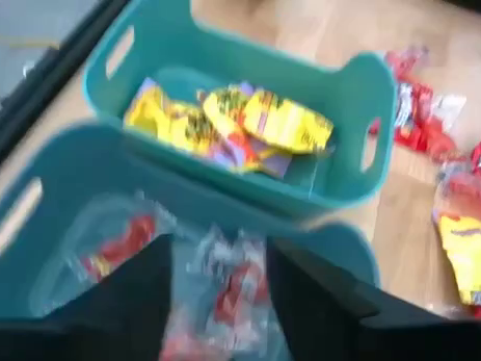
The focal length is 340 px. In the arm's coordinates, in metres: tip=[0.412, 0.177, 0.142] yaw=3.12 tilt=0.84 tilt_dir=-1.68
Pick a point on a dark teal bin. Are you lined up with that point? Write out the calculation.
Dark teal bin: at (195, 58)
Where the gripper would land, going straight down: (192, 311)
Offset right in the image ≈ 0.000 m
Offset up in the image ≈ 0.220 m
Image right, in the arm's axes = (cos(yaw), sin(yaw)) = (cos(3.12), sin(3.12)) = (-1.000, 0.022)
Image up, in the arm's axes = (-sin(yaw), cos(yaw)) = (-0.022, -1.000)
Move = offset right · image right + offset up · image up = 0.000 · (-1.000, 0.022) + 0.220 · (-0.022, -1.000) = (-0.005, -0.220) m
Goal = tip + move = (0.412, 0.177) + (-0.005, -0.220) = (0.407, -0.043) m
Length of the move = √((-0.005)² + (-0.220)²) = 0.220 m
Lined up (within 0.02 m)? 0.220 ≥ 0.02, so no
